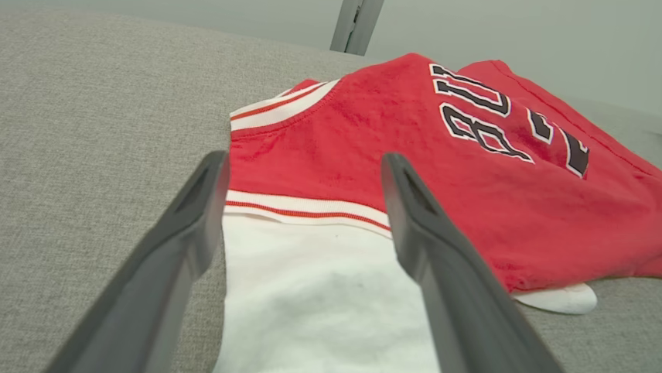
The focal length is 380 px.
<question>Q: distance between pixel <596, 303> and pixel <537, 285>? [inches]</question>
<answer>I'd say 2.1in.</answer>
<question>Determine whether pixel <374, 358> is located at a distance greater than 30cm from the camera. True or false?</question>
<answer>False.</answer>
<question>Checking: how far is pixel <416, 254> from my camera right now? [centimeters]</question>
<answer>Looks like 8.4cm.</answer>
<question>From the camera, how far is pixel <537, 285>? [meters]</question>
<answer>0.223m, roughly.</answer>
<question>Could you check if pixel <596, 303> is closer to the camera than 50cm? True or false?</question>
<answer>True.</answer>
